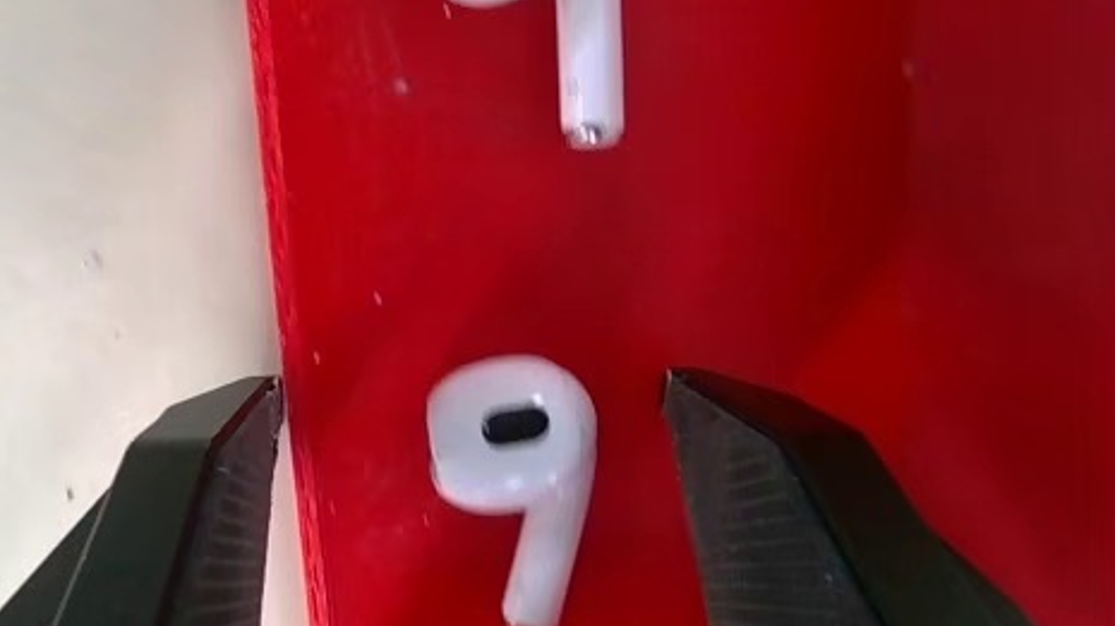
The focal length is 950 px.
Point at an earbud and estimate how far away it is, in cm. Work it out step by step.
Location: (514, 459)
Edge pixels: (440, 496), (591, 496)
Size in the image = 591 - 440 = 151 px
Actual size: about 1.8 cm
Distance from the camera = focal length * actual size / size in the image = 950 * 1.8 / 151 = 11.3 cm
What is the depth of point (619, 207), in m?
0.112
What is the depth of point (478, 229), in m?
0.112
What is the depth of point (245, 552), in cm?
8.2
